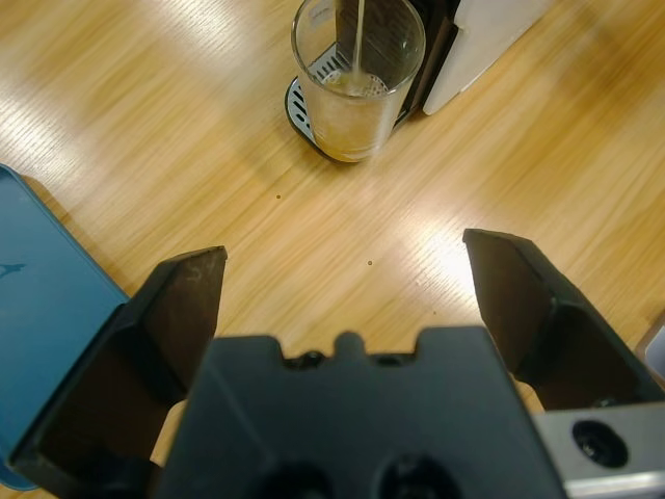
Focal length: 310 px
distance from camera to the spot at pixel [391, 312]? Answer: Along the camera's viewing axis, the spot at pixel [391, 312] is 265 millimetres out.
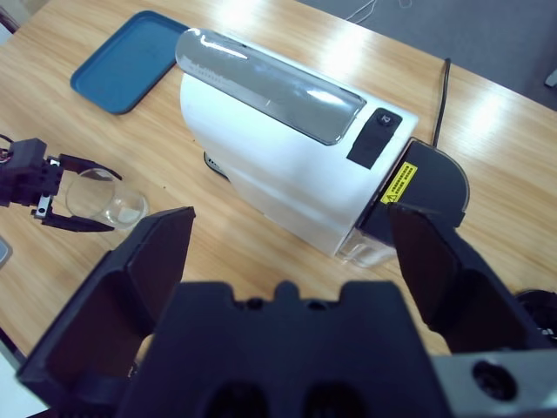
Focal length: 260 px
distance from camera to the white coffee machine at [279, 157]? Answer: Along the camera's viewing axis, the white coffee machine at [279, 157] is 209 millimetres out.
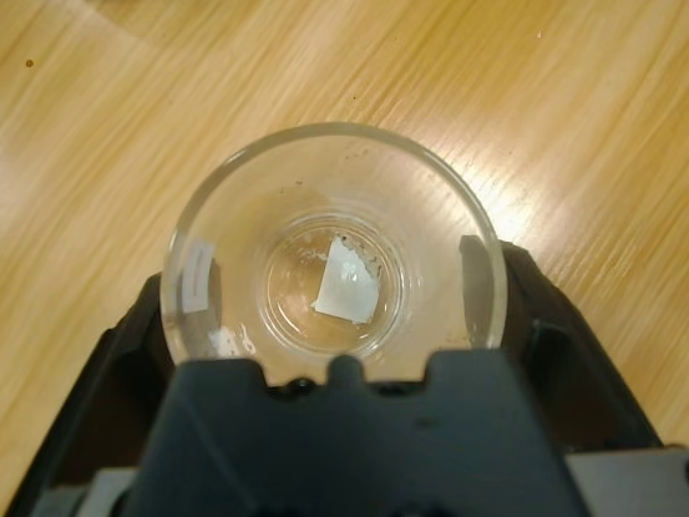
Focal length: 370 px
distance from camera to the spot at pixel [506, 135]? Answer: Along the camera's viewing axis, the spot at pixel [506, 135] is 172 millimetres out.
